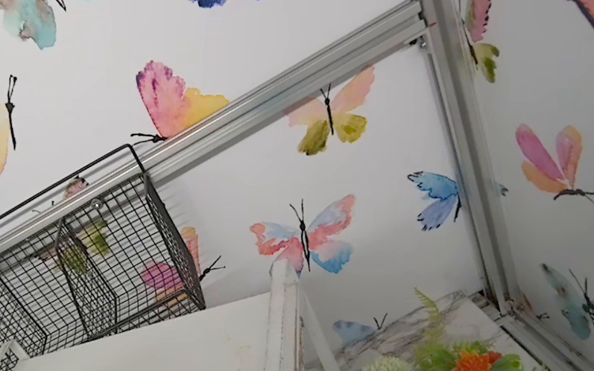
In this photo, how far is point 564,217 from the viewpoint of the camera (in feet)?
1.973

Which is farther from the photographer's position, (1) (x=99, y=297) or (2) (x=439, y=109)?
(2) (x=439, y=109)

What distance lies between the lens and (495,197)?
705 mm

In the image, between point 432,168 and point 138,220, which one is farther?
point 432,168

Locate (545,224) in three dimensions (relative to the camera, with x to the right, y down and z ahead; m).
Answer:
(0.265, 0.046, 0.638)

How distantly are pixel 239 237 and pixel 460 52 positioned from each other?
319 mm

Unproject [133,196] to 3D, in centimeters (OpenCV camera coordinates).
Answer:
(-19.8, 1.2, 58.1)

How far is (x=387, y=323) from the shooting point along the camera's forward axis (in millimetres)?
779

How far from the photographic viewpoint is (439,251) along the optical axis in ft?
2.489

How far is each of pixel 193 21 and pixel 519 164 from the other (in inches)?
15.30

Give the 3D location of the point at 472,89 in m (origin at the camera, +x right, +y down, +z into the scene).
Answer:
(0.187, -0.096, 0.646)

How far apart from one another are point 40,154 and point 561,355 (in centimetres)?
66.9

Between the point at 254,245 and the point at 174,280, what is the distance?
11.6 cm

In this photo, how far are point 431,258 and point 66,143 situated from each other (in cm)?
51.4

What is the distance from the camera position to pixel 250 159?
0.634 m

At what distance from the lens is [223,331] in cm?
36.9

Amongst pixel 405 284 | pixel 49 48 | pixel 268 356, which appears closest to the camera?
pixel 268 356

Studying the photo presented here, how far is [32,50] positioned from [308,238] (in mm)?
407

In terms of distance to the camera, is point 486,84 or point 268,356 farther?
point 486,84

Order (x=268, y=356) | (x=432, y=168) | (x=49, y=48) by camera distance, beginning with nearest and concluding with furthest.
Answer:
(x=268, y=356)
(x=49, y=48)
(x=432, y=168)

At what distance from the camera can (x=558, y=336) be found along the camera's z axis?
710 mm

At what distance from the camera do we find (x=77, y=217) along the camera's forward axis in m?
0.570

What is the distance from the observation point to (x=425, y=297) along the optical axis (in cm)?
77.0
